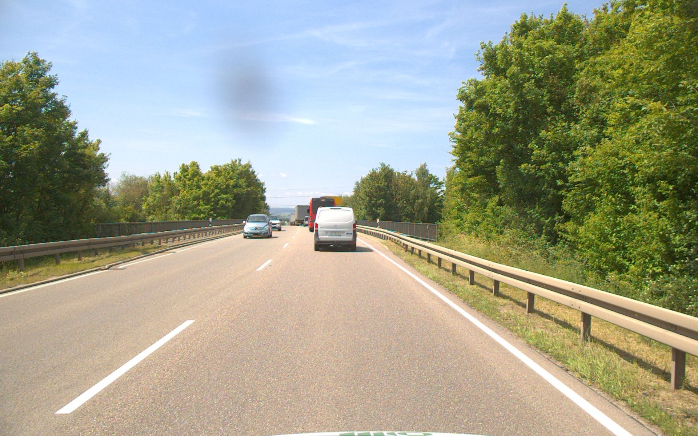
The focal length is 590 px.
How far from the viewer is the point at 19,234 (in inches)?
802

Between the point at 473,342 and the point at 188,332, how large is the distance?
3680mm

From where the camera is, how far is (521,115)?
16315 millimetres

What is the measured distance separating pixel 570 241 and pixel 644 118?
631 centimetres

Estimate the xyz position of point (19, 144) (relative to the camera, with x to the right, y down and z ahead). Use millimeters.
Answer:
(-11493, -2291, 20138)

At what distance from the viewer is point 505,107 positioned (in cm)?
1669

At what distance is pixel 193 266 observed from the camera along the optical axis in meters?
17.7

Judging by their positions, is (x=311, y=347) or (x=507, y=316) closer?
(x=311, y=347)

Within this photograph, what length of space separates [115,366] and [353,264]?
1327 centimetres

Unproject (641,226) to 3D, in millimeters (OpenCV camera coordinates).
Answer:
(5023, 196, 10281)

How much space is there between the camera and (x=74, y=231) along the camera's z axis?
26502 mm

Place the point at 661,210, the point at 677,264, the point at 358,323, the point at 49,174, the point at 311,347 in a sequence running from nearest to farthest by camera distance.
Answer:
the point at 311,347, the point at 358,323, the point at 677,264, the point at 661,210, the point at 49,174

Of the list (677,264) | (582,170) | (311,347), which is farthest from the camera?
(582,170)

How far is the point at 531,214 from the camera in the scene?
18.2 m

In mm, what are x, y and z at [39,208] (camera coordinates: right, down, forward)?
(-12550, -242, 23341)

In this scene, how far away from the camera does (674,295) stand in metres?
9.26

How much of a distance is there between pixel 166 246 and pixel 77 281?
12845 mm

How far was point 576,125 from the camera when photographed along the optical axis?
14316 millimetres

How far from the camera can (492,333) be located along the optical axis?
301 inches

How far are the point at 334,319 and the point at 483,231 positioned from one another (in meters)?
17.8

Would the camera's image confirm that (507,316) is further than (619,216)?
No

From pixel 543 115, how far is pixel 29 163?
17101 mm

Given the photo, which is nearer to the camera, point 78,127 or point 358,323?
point 358,323
